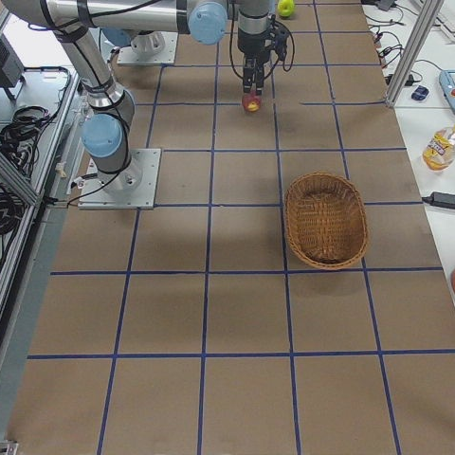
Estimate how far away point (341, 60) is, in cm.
156.2
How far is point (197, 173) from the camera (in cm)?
125.3
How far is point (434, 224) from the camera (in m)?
1.229
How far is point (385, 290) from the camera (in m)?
1.030
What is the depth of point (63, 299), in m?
1.026
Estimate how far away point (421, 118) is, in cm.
148.0
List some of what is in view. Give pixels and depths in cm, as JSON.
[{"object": "yellow juice bottle", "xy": [445, 145], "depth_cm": 125.3}, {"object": "aluminium frame post", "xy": [427, 26], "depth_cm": 110.9}, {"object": "coiled black cables", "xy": [0, 214], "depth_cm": 199.2}, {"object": "black power adapter", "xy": [445, 200], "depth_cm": 125.0}, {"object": "woven wicker basket", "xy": [327, 213], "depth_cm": 114.2}, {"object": "white keyboard", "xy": [450, 27], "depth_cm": 174.8}]
